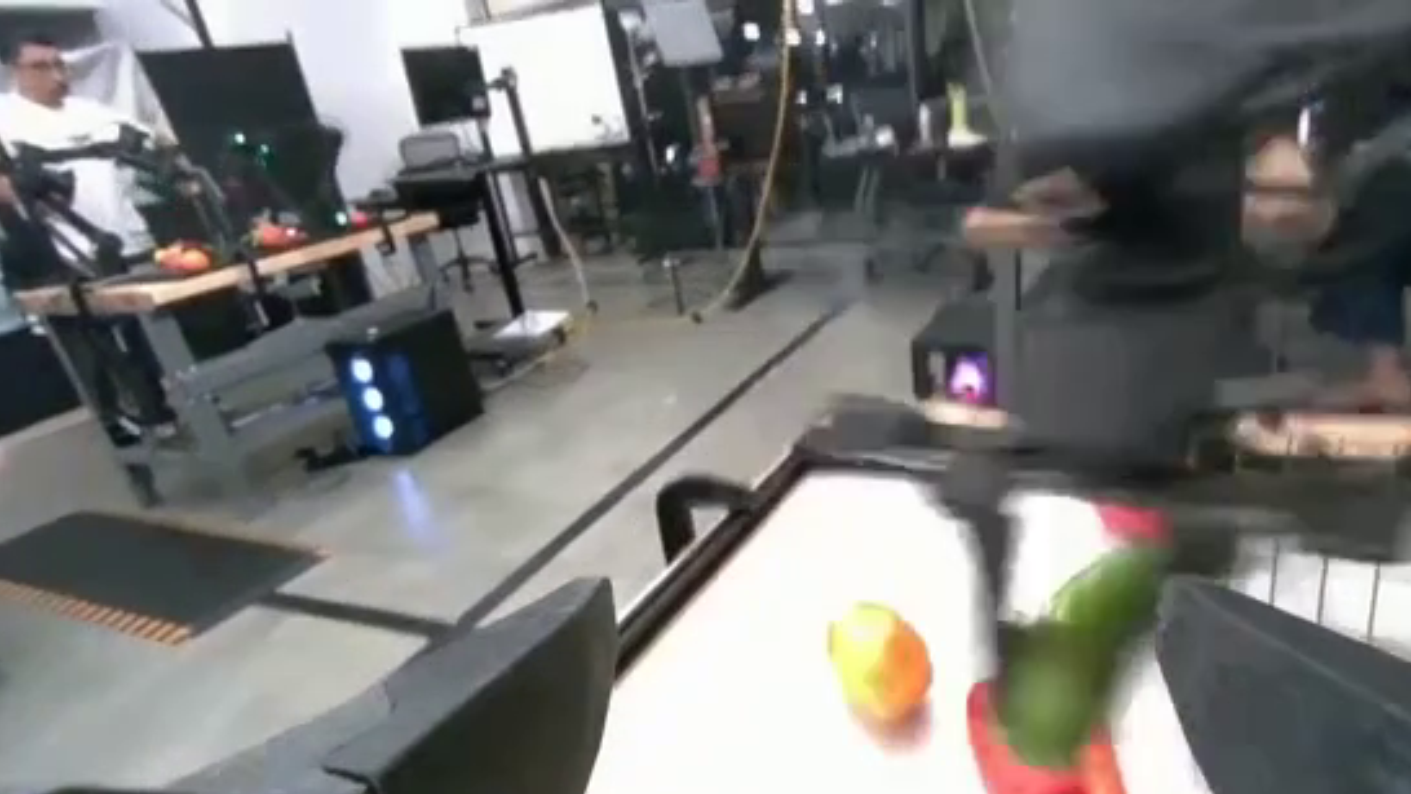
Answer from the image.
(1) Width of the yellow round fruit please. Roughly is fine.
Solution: 52 mm
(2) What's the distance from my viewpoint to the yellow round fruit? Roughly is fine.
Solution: 485 mm
